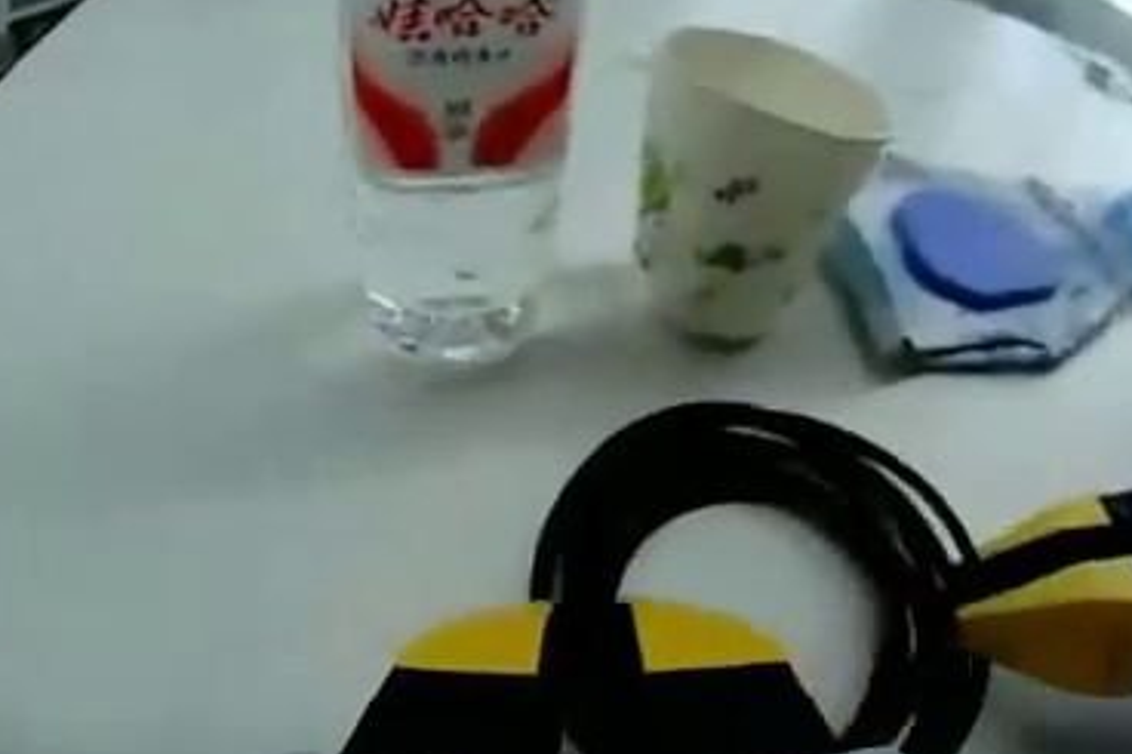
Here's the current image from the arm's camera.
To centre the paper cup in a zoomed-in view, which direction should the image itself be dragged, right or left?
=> Left.
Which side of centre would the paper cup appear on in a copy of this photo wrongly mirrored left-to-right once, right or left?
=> Left.
